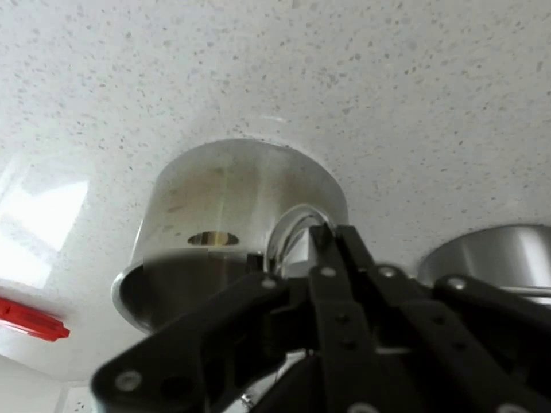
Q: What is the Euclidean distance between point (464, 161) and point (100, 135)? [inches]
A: approx. 10 inches
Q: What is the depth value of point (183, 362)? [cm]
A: approx. 9 centimeters
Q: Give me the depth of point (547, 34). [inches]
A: approx. 9 inches
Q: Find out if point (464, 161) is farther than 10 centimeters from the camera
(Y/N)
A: Y
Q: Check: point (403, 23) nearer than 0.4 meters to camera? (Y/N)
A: Y
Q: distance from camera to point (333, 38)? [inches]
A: approx. 9 inches
